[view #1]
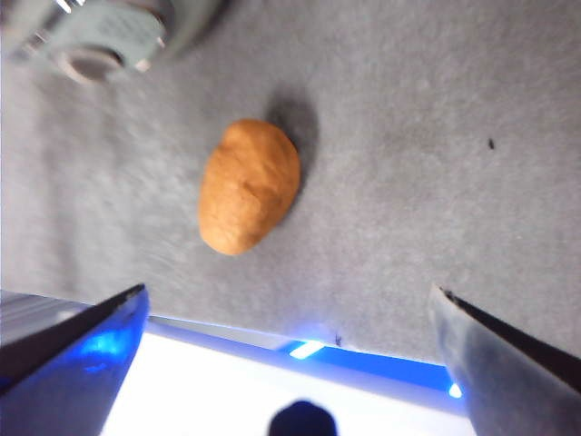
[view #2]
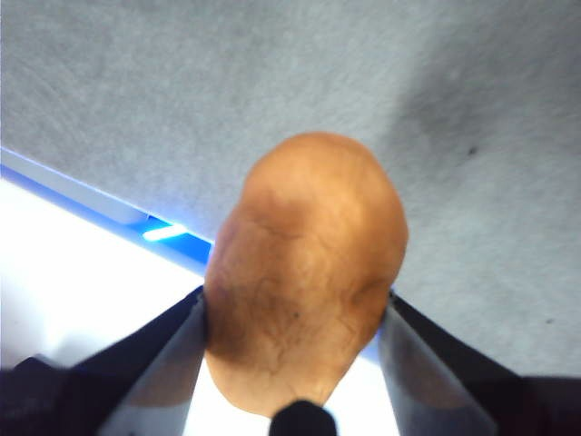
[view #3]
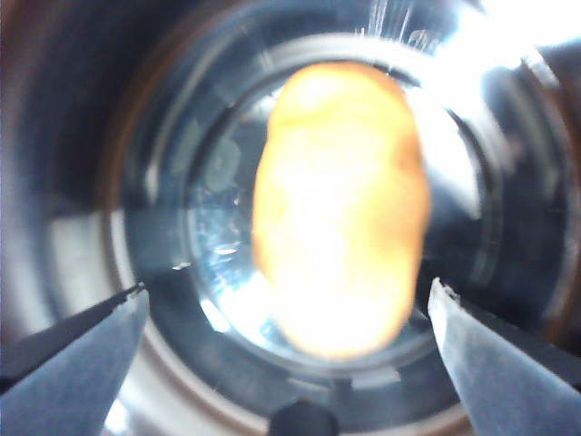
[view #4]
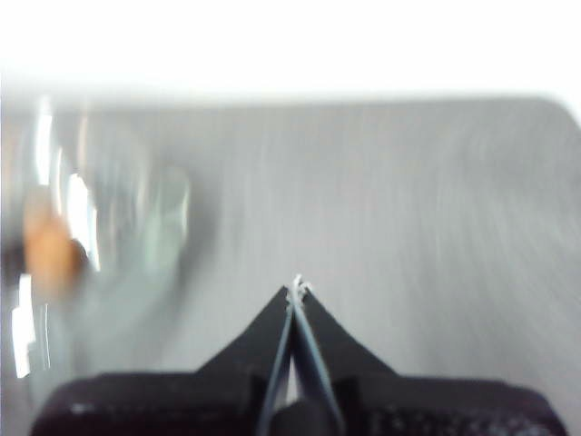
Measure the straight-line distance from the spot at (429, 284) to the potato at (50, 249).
425 millimeters
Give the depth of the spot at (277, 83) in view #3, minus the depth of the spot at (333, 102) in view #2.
-97 millimeters
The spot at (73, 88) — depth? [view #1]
439 millimeters
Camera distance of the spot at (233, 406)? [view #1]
373 millimeters
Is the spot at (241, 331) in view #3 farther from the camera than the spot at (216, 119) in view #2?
no
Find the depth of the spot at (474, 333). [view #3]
97 millimeters
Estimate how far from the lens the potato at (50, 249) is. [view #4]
411 millimeters
